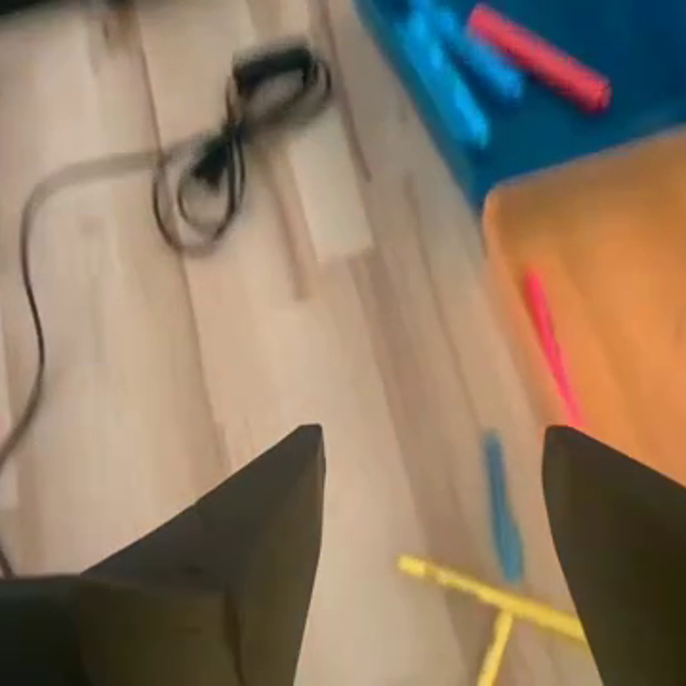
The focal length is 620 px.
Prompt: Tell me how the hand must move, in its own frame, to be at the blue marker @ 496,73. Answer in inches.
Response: 3 inches right, then 3 inches up, then 16 inches forward

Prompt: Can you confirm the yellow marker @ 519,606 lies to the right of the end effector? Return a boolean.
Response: True

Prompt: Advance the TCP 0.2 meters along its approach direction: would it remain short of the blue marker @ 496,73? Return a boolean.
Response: True

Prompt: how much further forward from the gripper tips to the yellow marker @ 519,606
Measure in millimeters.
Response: About 182 millimeters

